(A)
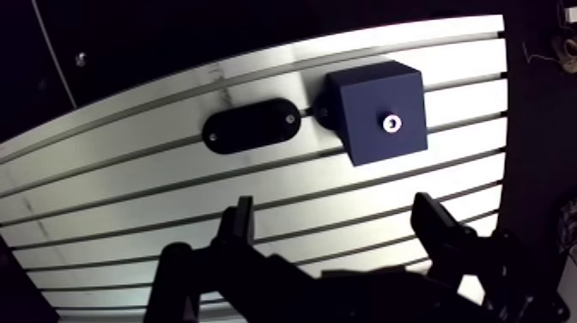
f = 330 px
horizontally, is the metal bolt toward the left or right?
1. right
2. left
2
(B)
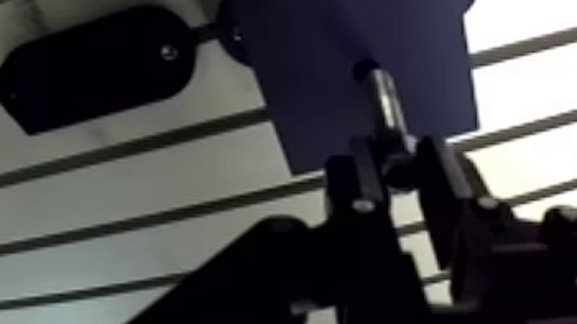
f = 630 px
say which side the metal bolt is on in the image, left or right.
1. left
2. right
2
